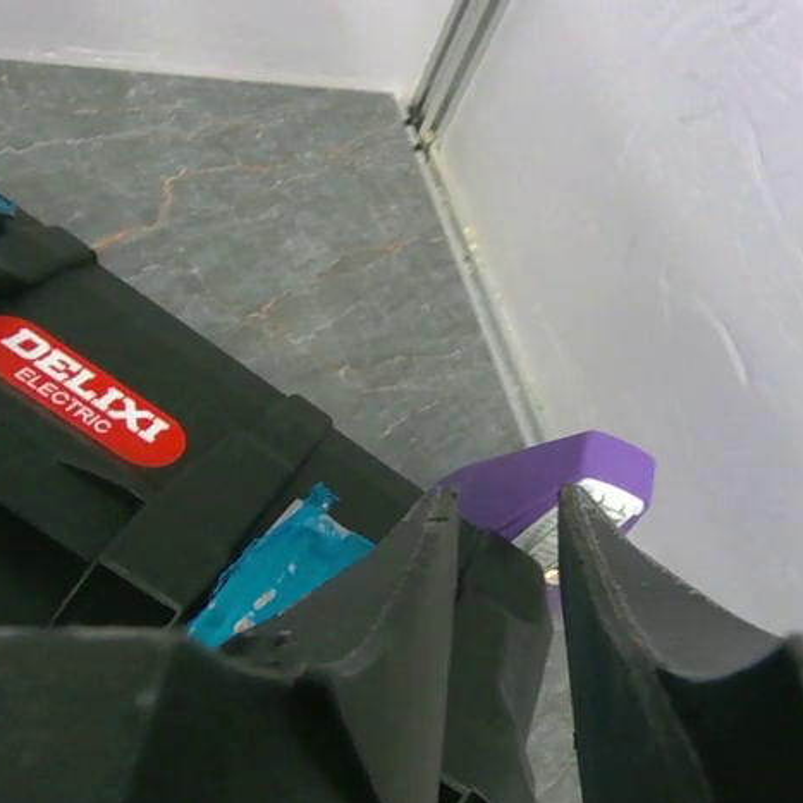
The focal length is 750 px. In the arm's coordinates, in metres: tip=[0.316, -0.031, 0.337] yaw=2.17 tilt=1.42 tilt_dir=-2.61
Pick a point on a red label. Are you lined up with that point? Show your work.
Red label: at (38, 365)
Spot straight below the gripper: (265, 716)
Offset right in the image ≈ -0.114 m
Offset up in the image ≈ 0.076 m
Image right, in the arm's axes = (cos(yaw), sin(yaw)) = (cos(2.17), sin(2.17)) = (-0.564, 0.826)
Image up, in the arm's axes = (-sin(yaw), cos(yaw)) = (-0.826, -0.564)
Move = offset right × image right + offset up × image up = -0.114 × (-0.564, 0.826) + 0.076 × (-0.826, -0.564) = (0.002, -0.137) m
New position = tip + move = (0.316, -0.031) + (0.002, -0.137) = (0.318, -0.168) m
Length of the move = √(0.002² + (-0.137)²) = 0.137 m
Lined up (within 0.02 m)? 0.137 ≥ 0.02, so no
